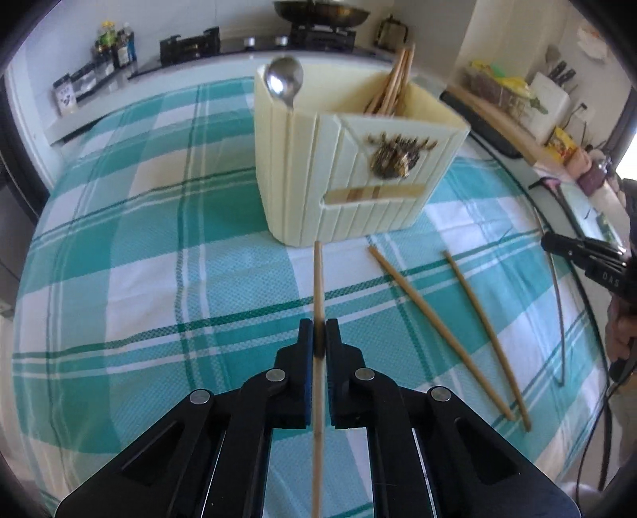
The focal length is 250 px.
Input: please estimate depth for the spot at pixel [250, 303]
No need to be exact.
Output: 18 cm or so.
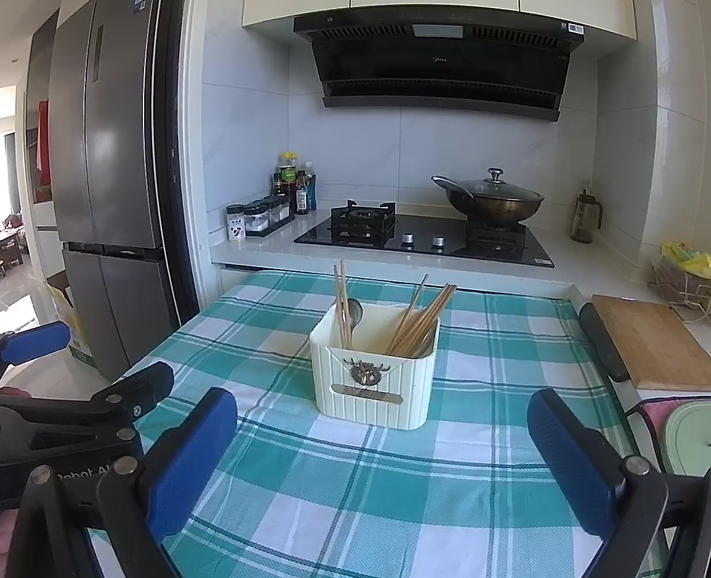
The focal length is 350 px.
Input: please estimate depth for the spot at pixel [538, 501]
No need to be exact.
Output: 32 cm or so.
